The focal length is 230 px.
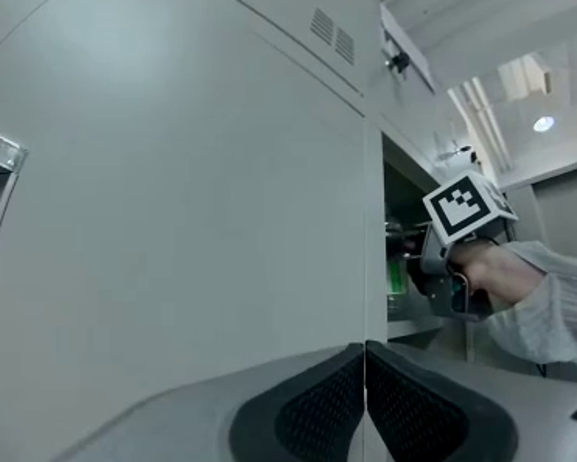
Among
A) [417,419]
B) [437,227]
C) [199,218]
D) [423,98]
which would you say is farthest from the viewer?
[423,98]

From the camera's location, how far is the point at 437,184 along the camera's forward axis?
312 millimetres

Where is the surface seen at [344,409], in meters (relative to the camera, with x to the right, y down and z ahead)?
(0.019, 0.076, 0.083)

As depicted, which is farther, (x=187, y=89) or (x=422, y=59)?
(x=422, y=59)

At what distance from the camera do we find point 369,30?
29.4 cm

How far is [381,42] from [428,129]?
6.88 inches

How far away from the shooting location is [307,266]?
14.4cm

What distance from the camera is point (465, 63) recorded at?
1.03m

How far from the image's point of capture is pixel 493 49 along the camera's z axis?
2.800 ft

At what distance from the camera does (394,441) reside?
0.234ft

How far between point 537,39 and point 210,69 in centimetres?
187.2

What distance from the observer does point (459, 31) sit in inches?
39.99

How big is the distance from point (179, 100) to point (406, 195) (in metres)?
0.36

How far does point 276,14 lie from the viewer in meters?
0.17

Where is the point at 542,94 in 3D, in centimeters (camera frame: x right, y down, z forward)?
(466.4, -276.5, 242.1)

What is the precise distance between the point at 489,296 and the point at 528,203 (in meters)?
0.19

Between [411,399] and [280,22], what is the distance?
0.28 m

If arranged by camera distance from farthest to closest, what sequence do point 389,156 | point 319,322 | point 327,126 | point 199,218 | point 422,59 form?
1. point 422,59
2. point 389,156
3. point 327,126
4. point 319,322
5. point 199,218

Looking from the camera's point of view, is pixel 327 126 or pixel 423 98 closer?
pixel 327 126

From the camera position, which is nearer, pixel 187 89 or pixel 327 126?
pixel 187 89

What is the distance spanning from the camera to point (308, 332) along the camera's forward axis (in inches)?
5.29

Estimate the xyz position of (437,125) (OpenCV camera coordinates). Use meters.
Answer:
(0.292, -0.221, 0.386)

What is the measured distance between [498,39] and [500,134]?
14.371ft
